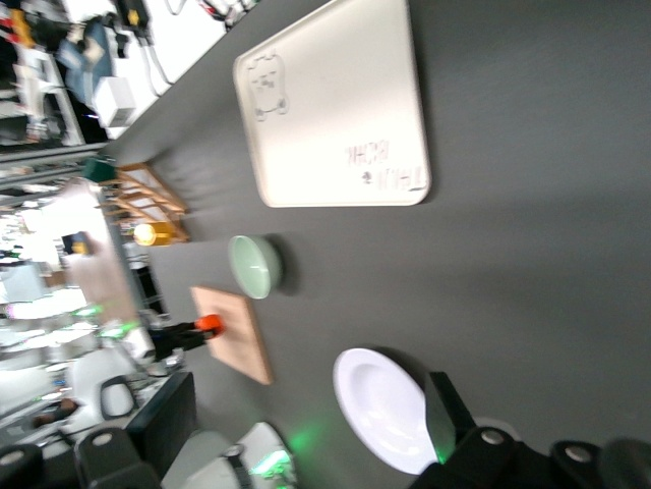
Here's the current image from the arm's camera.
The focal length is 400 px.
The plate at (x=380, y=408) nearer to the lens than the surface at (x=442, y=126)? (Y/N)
N

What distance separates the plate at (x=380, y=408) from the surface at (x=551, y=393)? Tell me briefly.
Roughly 313 millimeters.

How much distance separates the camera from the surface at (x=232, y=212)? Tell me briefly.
Estimated at 893 millimeters.

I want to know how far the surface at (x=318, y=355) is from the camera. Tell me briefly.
About 804 millimeters.

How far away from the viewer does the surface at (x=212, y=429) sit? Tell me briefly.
Its depth is about 1602 millimeters.

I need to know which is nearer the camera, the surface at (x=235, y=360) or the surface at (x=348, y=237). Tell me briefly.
The surface at (x=348, y=237) is nearer.

